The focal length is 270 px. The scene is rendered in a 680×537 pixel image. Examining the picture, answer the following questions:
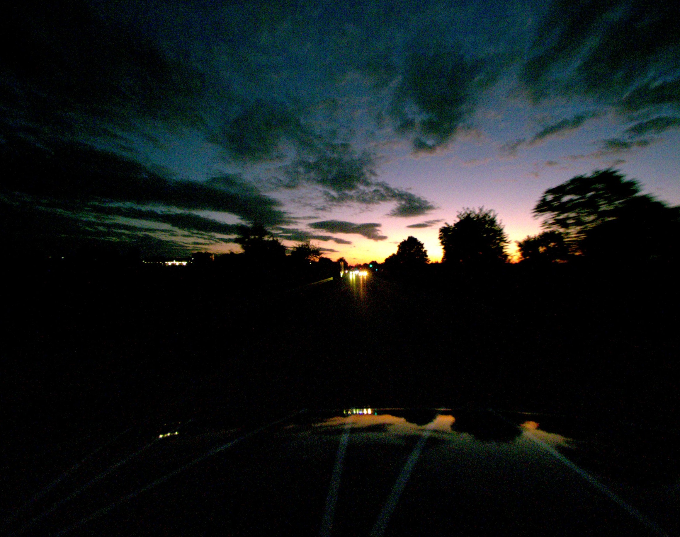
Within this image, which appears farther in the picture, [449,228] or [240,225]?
[240,225]

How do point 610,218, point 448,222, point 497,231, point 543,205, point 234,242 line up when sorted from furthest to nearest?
1. point 234,242
2. point 448,222
3. point 497,231
4. point 543,205
5. point 610,218

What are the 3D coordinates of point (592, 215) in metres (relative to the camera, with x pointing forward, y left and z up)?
(23.87, -23.37, 4.97)

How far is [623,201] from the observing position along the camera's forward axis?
2064 centimetres

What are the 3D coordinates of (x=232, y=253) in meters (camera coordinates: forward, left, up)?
(41.61, 16.47, 2.22)

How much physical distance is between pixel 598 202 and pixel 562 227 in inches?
164

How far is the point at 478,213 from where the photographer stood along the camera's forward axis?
42605 millimetres

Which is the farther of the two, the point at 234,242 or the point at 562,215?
the point at 234,242

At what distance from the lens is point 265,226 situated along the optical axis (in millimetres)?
56402

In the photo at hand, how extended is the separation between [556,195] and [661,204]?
873 cm

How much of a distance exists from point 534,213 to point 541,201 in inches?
54.0

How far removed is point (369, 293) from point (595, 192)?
80.2 ft

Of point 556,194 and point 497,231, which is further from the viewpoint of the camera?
point 497,231

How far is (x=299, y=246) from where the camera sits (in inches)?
3027

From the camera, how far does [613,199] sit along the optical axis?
21021mm

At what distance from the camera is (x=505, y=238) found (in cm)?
4082

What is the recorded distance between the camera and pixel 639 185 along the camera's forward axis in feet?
72.2

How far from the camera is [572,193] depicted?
2298 centimetres

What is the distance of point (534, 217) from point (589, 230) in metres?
5.24

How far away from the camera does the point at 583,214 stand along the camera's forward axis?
2137cm

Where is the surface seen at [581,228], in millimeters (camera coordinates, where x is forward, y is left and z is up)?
(23477, -21977, 3696)

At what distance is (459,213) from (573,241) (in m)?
20.4

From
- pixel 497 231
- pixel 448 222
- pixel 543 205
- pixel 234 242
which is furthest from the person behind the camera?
pixel 234 242
